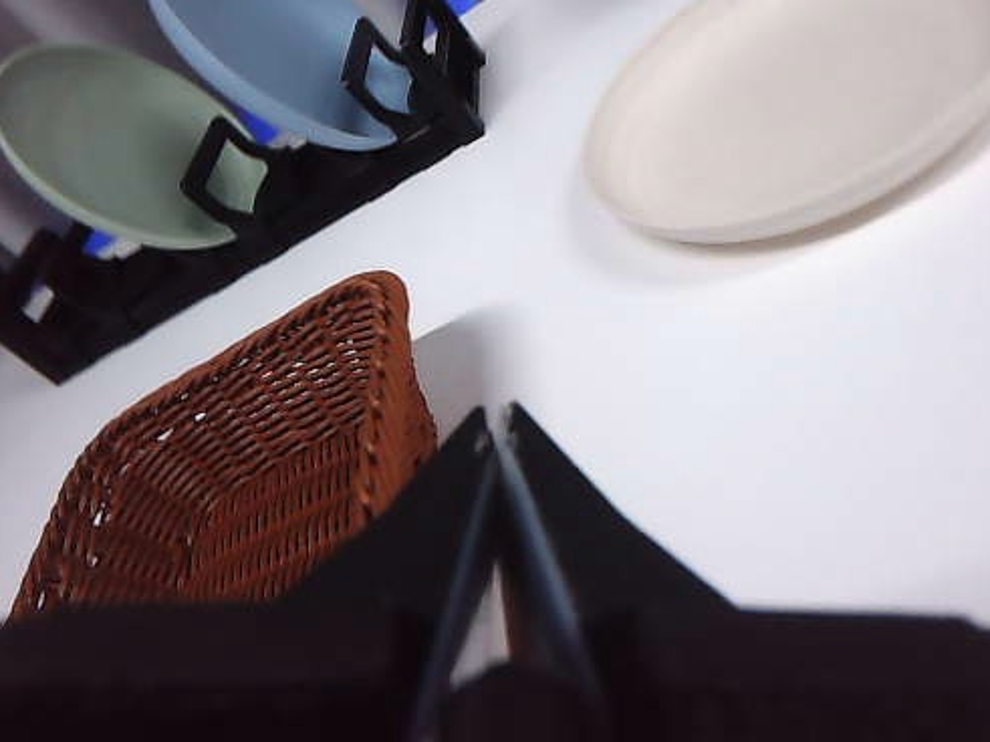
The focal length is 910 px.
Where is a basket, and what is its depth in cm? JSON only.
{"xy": [240, 482], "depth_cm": 44.1}
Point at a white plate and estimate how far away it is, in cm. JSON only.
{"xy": [825, 67], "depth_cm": 41.1}
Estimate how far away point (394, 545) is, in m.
0.09
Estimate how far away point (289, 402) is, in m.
0.42
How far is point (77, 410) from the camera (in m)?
0.65
